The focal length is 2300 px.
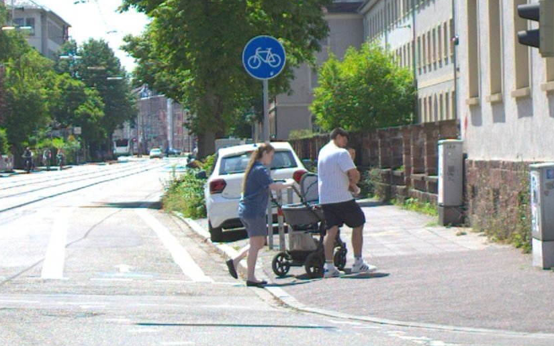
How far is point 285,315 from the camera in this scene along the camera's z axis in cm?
2115

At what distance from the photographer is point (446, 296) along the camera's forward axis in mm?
22688

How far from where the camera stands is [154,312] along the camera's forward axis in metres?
21.2

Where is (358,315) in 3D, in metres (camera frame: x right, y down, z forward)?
(0.75, 1.31, 21.23)

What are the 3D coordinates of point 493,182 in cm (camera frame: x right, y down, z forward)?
(317, 14, 3372)

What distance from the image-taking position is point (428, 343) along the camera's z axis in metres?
18.0

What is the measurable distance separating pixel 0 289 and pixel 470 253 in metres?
6.42

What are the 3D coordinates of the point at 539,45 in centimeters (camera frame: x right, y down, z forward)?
(326, -157, 2866)

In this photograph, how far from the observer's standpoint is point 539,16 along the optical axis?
94.0 ft

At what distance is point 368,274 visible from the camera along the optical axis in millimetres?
26182

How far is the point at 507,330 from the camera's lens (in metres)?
19.6

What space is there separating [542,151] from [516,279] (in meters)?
5.41

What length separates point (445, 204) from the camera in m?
40.8

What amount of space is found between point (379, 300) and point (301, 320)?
244 cm

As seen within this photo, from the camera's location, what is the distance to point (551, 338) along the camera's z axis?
742 inches

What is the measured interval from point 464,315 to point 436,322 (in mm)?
451
